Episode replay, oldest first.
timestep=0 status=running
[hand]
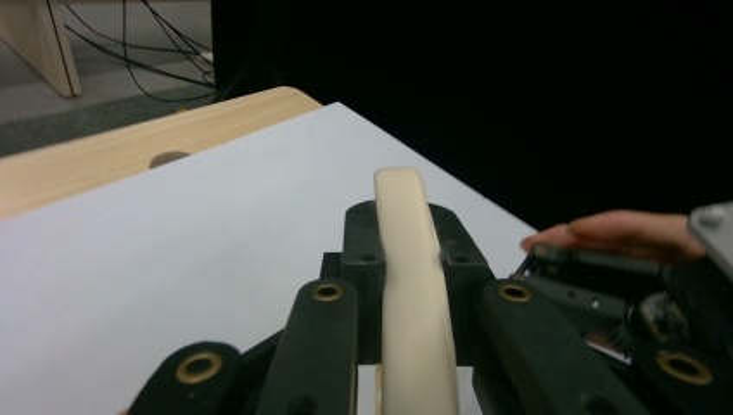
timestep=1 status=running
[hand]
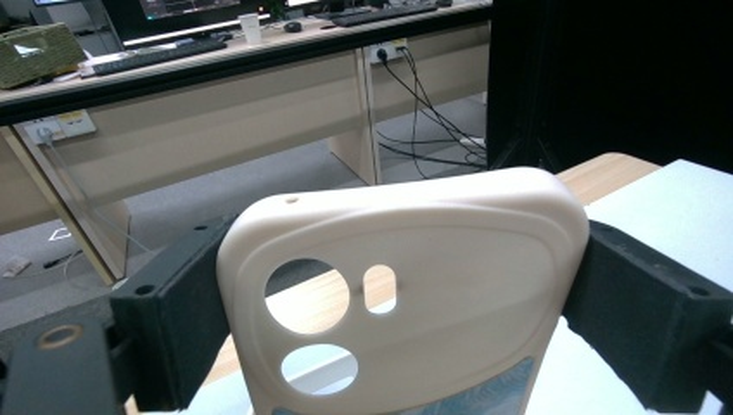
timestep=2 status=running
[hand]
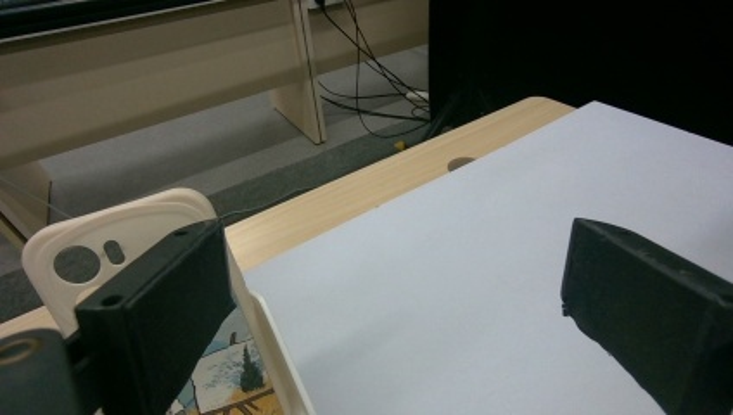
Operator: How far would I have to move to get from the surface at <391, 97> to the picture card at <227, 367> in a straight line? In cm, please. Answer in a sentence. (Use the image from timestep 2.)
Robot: The 3D distance between the surface at <391, 97> and the picture card at <227, 367> comes to 207.8 centimetres.
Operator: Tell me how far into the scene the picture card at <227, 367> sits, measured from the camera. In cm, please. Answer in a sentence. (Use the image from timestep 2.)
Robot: The photo places the picture card at <227, 367> at a depth of 20.5 centimetres.
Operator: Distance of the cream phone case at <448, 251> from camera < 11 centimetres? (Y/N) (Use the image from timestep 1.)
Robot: Y
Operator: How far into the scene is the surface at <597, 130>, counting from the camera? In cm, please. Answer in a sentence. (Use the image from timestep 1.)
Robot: Seen from the camera, the surface at <597, 130> lies at a depth of 124.6 centimetres.
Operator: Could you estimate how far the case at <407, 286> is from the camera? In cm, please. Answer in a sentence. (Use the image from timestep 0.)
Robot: The distance from the camera to the case at <407, 286> comes out to 8.1 centimetres.
